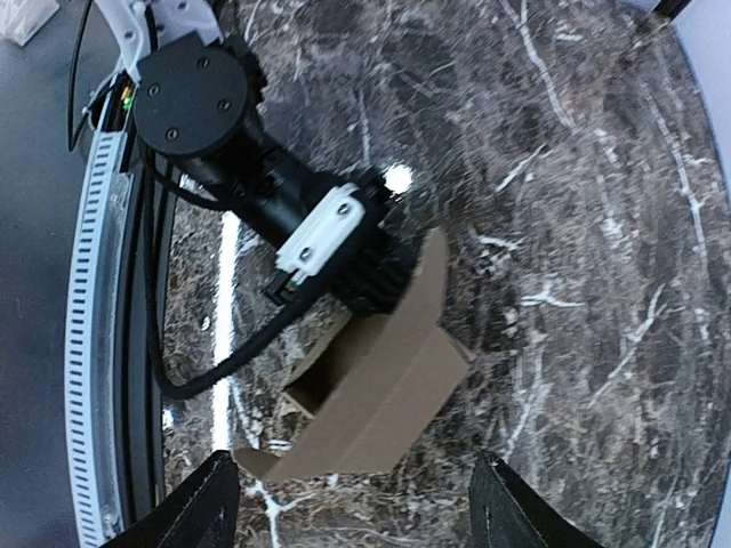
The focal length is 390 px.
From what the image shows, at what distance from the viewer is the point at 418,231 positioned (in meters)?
0.359

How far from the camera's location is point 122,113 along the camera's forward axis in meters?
0.380

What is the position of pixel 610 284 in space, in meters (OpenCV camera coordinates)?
(0.269, 0.010, 0.353)

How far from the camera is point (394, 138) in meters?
0.373

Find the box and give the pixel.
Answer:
[394,388]

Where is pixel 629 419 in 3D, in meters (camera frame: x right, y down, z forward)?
(0.298, 0.156, 0.332)

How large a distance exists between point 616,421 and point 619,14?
57.6cm

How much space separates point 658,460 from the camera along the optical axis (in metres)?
0.324

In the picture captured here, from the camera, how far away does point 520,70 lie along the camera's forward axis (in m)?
0.388

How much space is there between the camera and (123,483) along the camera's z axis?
0.320 meters

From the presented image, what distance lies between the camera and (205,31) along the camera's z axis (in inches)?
7.41

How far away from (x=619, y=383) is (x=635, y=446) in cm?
8.3

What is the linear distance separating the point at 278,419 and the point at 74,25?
62.4cm

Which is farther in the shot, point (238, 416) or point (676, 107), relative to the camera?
point (676, 107)

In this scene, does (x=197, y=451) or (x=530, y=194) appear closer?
(x=197, y=451)

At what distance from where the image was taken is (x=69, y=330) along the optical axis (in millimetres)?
340

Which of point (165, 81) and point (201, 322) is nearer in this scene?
point (165, 81)

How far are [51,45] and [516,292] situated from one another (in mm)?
718
